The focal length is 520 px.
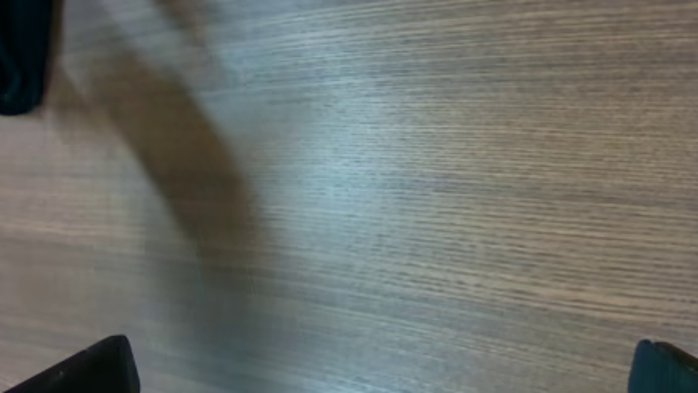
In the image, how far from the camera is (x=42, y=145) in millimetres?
421

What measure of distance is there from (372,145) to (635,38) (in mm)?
137

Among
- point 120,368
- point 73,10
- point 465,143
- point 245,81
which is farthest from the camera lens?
point 73,10

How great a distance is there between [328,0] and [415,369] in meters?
0.208

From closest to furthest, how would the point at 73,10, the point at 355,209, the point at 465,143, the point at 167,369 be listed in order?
the point at 465,143, the point at 355,209, the point at 167,369, the point at 73,10

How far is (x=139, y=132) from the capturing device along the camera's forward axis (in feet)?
1.204

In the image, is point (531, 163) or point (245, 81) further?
point (245, 81)

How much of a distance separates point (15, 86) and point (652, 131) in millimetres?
430

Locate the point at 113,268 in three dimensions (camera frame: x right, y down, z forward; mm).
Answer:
(-165, 50, 383)

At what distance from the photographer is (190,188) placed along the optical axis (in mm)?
345

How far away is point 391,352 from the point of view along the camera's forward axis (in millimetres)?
277

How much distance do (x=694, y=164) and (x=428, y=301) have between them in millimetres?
139

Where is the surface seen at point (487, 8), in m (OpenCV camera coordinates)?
(0.069, -0.093, 0.246)

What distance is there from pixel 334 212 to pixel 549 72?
135 mm

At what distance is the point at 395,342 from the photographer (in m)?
0.276

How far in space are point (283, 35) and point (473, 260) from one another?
0.555ft

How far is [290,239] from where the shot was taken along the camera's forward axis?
1.009ft

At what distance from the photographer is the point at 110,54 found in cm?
38.0

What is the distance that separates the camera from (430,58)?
0.261m

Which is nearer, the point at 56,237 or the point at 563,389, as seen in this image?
the point at 563,389

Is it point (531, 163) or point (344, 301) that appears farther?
point (344, 301)

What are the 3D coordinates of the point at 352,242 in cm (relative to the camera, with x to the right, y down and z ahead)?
(0.3, 2.5, 28.7)

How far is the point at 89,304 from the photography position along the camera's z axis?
397 millimetres
